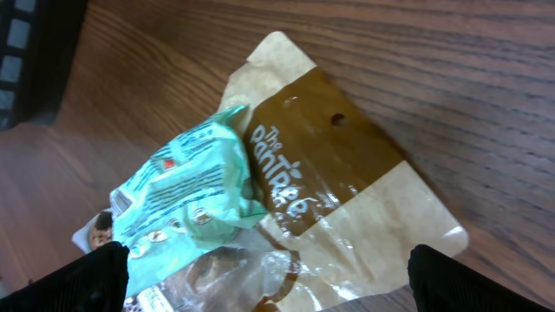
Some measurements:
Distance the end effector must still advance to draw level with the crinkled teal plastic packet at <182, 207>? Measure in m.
around 0.040m

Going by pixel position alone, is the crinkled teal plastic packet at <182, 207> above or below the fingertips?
above

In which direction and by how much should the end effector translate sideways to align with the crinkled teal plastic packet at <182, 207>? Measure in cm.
4.4cm to the left

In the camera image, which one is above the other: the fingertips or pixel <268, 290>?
the fingertips

